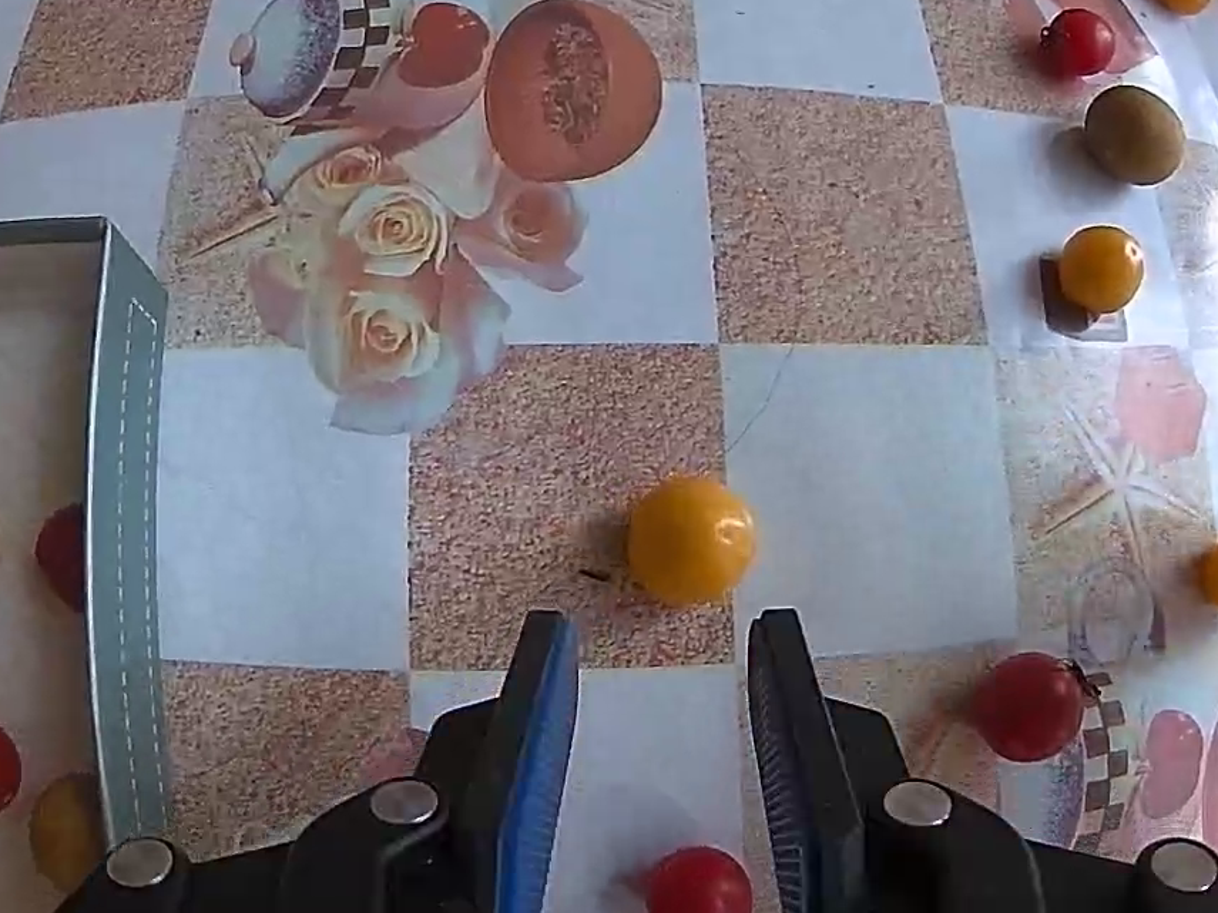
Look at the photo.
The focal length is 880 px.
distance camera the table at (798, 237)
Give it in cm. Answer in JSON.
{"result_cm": 19.5}
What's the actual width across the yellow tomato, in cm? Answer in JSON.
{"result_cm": 2.5}
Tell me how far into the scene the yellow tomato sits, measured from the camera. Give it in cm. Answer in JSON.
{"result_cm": 15.7}
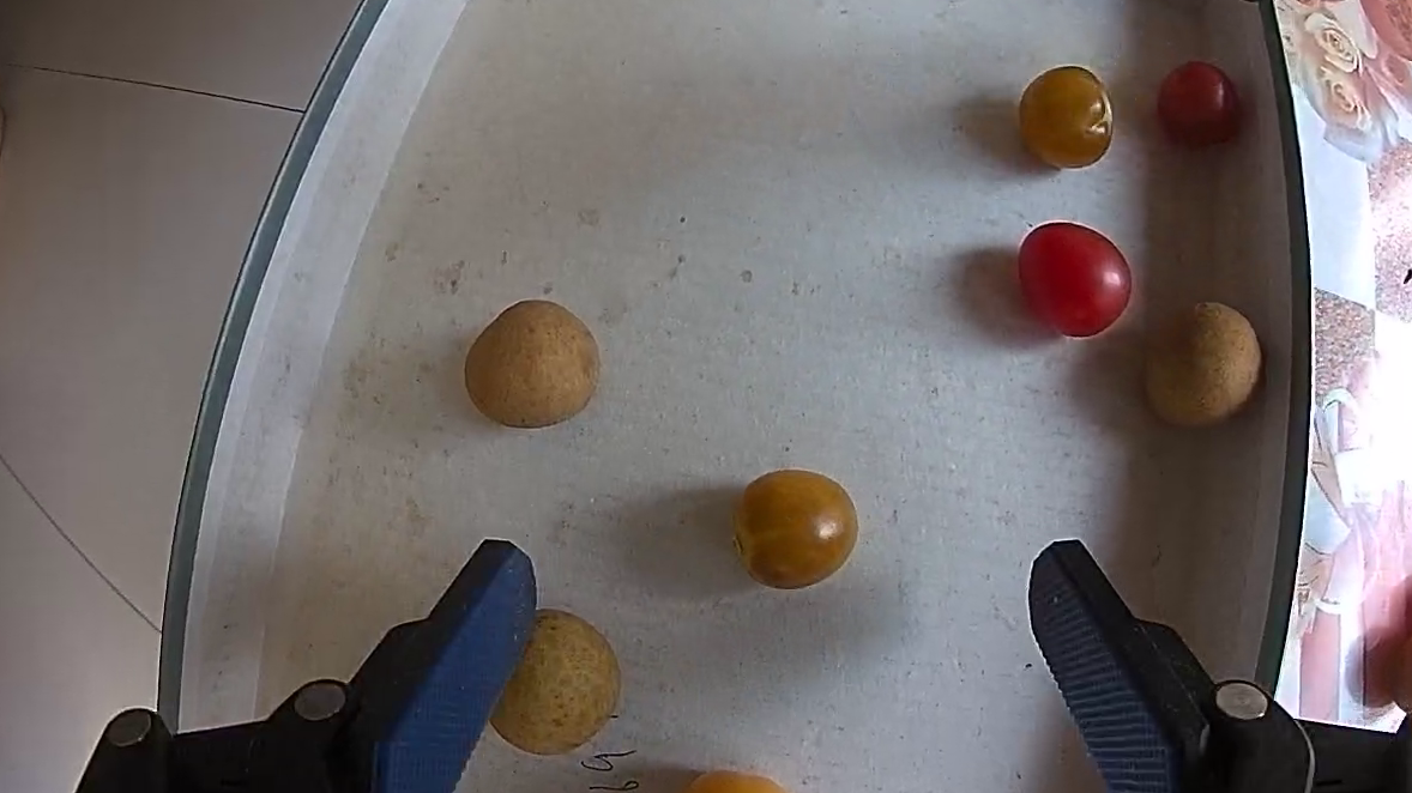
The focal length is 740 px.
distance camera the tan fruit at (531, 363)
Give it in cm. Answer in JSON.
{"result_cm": 12.7}
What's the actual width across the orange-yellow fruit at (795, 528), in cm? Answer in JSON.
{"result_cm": 2.2}
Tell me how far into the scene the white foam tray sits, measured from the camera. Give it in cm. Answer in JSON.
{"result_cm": 17.0}
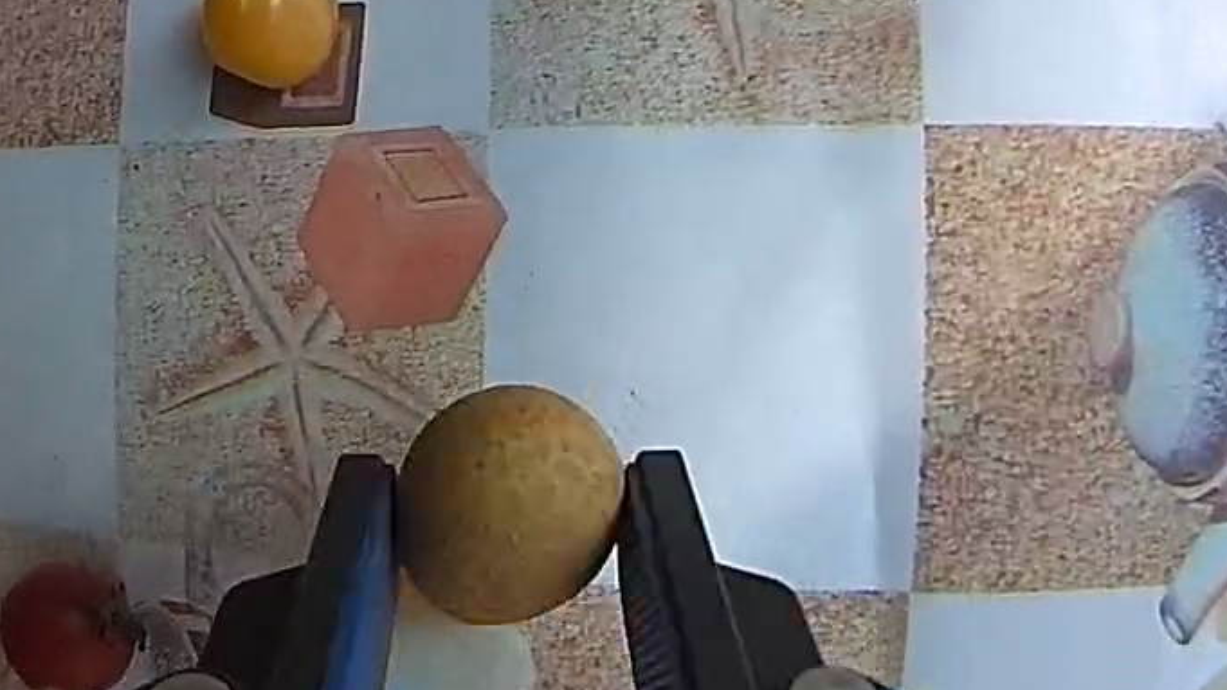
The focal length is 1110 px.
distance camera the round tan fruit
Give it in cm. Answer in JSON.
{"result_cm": 10.7}
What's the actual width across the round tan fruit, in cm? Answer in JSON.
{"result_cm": 2.3}
